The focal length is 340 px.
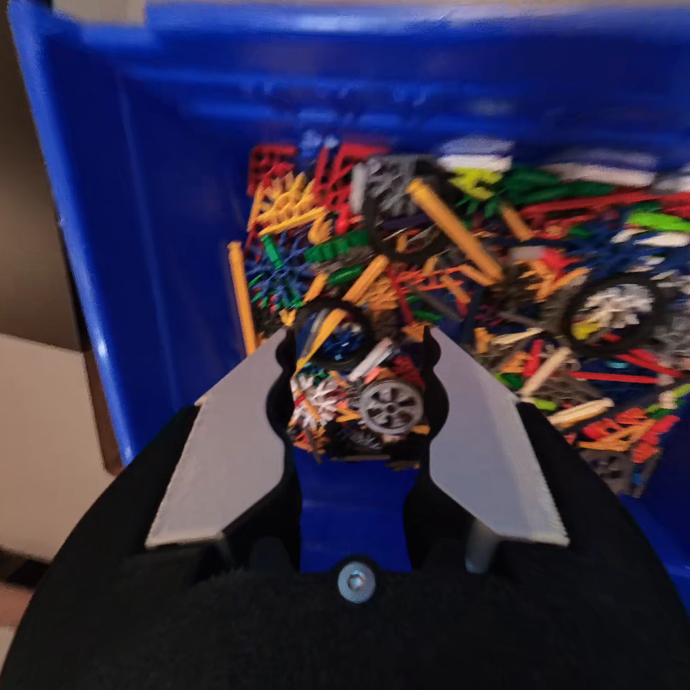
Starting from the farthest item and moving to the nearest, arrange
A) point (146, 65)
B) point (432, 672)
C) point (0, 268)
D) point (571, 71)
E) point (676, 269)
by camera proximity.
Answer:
1. point (0, 268)
2. point (676, 269)
3. point (146, 65)
4. point (571, 71)
5. point (432, 672)

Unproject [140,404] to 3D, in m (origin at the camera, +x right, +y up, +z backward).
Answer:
(-0.083, -0.025, -0.142)

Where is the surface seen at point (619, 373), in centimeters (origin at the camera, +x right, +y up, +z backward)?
(15.4, -1.7, -18.0)

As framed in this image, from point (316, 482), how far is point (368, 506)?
37 mm

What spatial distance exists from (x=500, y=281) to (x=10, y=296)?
0.324m

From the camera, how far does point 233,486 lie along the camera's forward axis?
69 millimetres

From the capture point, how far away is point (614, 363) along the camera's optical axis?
0.579ft

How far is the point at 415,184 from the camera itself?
14.4 centimetres

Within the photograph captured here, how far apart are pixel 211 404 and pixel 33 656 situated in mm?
54

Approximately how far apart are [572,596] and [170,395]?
0.517 feet

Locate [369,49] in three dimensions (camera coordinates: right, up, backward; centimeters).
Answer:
(0.6, 7.1, -8.6)

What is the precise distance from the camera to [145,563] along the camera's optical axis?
0.057 metres

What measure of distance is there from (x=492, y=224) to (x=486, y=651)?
165mm

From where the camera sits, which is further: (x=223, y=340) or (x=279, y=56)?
(x=223, y=340)

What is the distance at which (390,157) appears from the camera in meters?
0.149

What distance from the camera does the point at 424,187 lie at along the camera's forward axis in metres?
0.145

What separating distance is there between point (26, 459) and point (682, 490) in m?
0.500

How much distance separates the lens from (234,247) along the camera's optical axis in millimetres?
178

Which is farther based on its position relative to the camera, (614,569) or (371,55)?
(371,55)

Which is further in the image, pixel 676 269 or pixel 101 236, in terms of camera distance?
pixel 676 269

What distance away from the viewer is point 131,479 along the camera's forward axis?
0.072 meters

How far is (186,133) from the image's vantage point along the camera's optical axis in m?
0.144

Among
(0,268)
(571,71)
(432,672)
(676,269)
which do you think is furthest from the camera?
(0,268)
